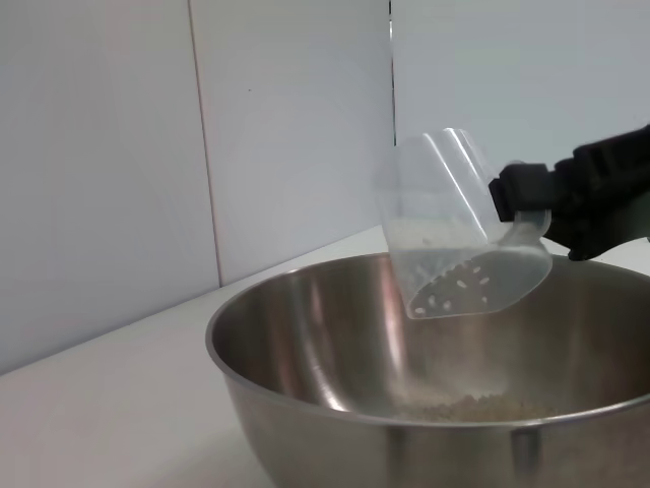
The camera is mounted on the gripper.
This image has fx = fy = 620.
Looking at this photo, what's the depth of pixel column 421, row 392? Answer: about 39.2 centimeters
If you measured straight from pixel column 145, row 340 to the bowl near column 335, row 398 with a ruler, what would you get? Answer: about 22.7 centimeters
I'd like the distance from the camera to the bowl near column 335, row 398. Answer: about 38.0 centimeters
Where along the depth axis is pixel column 78, row 49, counting from the camera? Answer: about 52.2 centimeters
How far is pixel column 161, row 205 located from pixel column 78, row 49? Answer: about 15.7 centimeters
How much distance separates the camera from pixel column 188, row 280? Answer: about 63.9 centimeters
Estimate the true distance between pixel column 188, row 280 and pixel column 160, row 404. Answer: about 23.5 centimeters
Which of pixel column 145, row 340 and pixel column 160, row 404 is at the front, depth-wise? Answer: pixel column 160, row 404
